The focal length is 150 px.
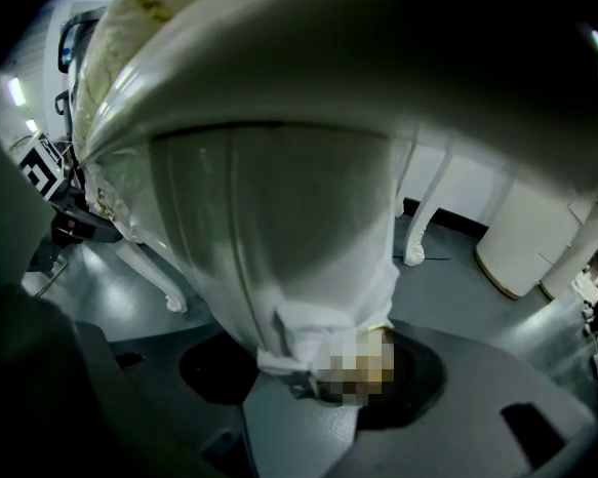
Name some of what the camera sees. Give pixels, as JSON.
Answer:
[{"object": "white cabinet", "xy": [525, 240]}]

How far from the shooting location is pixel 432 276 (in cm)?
47.7

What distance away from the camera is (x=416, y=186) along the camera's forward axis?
0.478 metres

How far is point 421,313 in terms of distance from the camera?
39.4 centimetres

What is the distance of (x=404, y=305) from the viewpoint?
424 millimetres

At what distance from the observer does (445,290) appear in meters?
0.435

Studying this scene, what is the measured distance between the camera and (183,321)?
361 mm
